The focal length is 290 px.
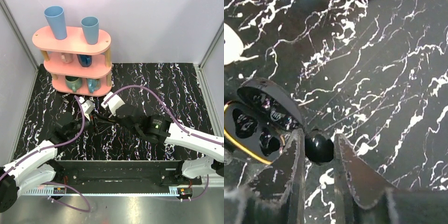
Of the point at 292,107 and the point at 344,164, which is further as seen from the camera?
the point at 292,107

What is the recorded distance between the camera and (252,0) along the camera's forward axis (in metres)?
0.416

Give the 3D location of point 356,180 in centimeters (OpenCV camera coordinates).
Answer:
(0.6, 2.0, 8.5)

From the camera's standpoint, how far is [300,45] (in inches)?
17.14

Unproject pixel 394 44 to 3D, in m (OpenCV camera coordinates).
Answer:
(0.101, -0.116, 0.502)

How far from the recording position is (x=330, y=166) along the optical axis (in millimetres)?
426

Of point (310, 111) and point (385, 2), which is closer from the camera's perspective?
point (310, 111)

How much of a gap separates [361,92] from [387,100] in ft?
0.158

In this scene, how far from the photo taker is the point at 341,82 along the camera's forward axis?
453mm

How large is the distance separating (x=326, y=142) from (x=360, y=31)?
14.56 inches

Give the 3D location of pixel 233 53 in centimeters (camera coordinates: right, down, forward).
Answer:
(-13.5, -7.7, 37.7)

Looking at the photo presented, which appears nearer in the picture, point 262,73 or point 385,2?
point 262,73

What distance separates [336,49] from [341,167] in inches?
14.90

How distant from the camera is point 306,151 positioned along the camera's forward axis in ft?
0.458

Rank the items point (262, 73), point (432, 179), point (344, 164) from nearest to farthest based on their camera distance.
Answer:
point (344, 164), point (262, 73), point (432, 179)

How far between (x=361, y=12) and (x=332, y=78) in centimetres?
13.2

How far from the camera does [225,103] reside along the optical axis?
157 mm

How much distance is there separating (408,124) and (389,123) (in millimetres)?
36

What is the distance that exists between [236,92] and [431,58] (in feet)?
1.436

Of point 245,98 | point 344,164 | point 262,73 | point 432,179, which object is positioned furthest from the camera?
point 432,179

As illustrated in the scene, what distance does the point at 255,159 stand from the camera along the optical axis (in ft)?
0.556

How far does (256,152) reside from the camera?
167mm

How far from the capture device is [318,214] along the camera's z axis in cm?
40.9
